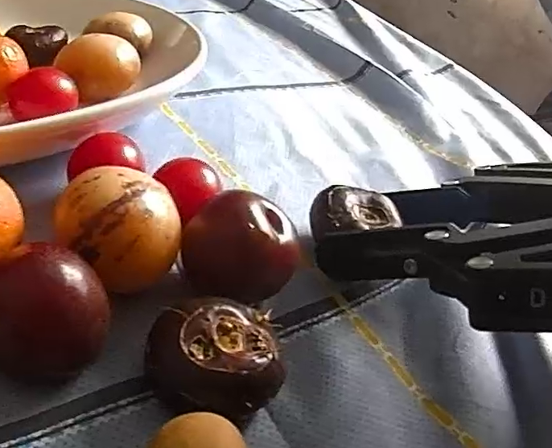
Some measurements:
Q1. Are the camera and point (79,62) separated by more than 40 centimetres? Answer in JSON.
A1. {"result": false}

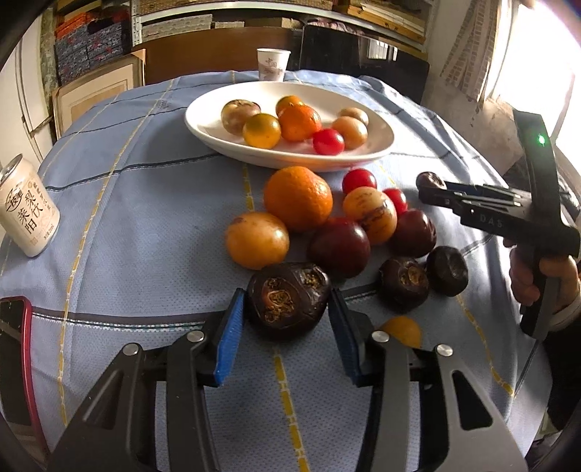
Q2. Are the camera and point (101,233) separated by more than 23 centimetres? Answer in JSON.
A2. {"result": false}

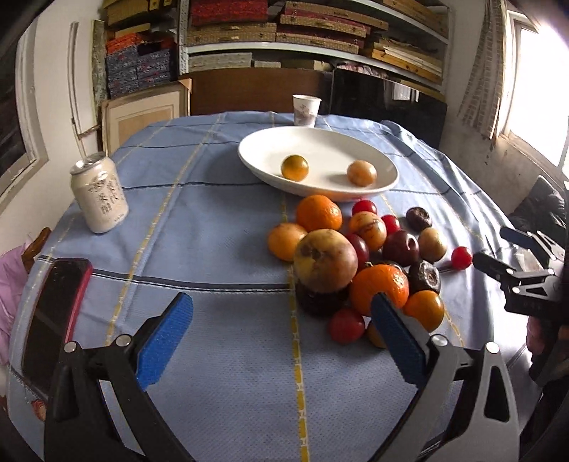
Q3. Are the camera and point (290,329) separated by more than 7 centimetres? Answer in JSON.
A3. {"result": true}

